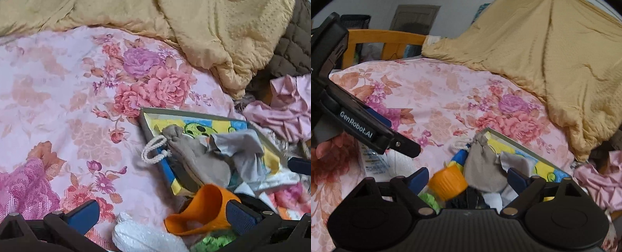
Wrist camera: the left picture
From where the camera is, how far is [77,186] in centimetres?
22.3

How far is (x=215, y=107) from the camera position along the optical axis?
0.618 m

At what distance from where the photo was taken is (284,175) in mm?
336

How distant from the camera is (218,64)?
64.7 centimetres

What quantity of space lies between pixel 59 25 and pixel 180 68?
0.412 m

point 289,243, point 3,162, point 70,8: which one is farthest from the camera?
point 70,8

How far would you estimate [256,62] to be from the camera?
2.197ft

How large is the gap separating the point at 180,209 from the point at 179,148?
8.9cm

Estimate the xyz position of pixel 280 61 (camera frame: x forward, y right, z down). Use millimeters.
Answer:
(662, 501, -283)

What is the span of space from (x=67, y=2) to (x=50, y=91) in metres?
0.454

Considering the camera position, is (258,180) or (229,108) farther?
(229,108)

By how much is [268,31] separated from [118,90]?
635mm

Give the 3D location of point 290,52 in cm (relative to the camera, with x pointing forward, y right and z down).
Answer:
(64.1, 54.9, -33.0)

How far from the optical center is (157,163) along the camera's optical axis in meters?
0.315

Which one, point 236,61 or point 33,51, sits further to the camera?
point 236,61

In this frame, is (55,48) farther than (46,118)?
Yes

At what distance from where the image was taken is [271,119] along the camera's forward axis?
56.5cm

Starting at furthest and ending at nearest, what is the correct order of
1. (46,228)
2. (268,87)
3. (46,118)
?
(268,87)
(46,118)
(46,228)

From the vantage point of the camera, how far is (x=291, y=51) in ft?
2.094

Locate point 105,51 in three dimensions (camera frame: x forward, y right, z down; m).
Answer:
(0.509, -0.136, -0.210)

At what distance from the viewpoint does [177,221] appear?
231 mm

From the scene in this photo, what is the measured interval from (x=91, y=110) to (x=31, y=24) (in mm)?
383

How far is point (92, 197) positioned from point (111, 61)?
0.393m
